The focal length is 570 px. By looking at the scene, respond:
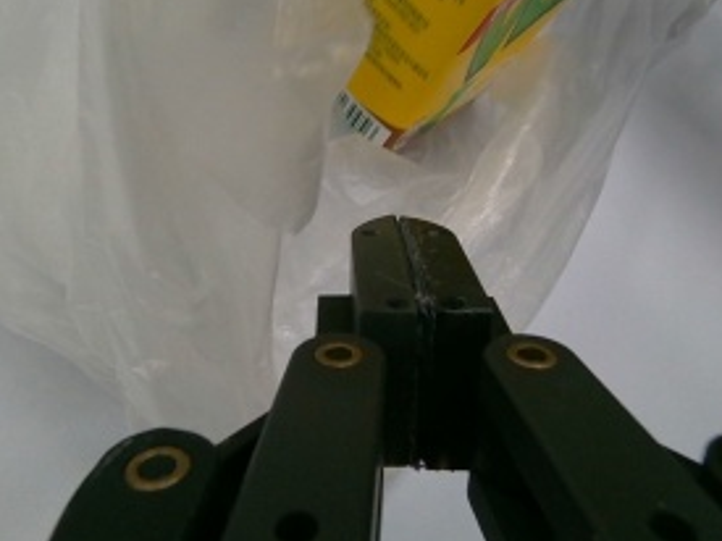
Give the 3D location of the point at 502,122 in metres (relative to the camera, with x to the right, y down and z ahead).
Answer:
(0.051, -0.054, 0.206)

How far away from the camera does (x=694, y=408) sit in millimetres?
188

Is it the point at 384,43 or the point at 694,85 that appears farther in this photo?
the point at 694,85

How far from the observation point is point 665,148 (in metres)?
0.242

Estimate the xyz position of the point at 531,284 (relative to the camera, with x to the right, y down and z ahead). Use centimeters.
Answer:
(5.4, 0.4, 18.1)

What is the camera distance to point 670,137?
0.246 metres

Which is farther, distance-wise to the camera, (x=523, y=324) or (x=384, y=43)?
(x=523, y=324)

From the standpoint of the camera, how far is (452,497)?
0.143 m

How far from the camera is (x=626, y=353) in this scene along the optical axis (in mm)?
187

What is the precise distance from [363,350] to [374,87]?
8.5 cm

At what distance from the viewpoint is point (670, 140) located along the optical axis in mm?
246

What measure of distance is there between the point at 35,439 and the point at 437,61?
0.119 meters

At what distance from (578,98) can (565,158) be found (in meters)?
0.035

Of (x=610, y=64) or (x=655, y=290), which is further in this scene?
(x=610, y=64)

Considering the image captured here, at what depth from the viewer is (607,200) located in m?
0.213

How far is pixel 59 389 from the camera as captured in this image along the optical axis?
0.115 meters

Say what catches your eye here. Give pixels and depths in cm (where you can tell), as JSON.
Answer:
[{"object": "bag", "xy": [182, 206]}, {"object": "carton", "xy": [468, 22], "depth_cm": 12.1}]

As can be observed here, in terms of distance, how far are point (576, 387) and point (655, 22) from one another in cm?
26.6
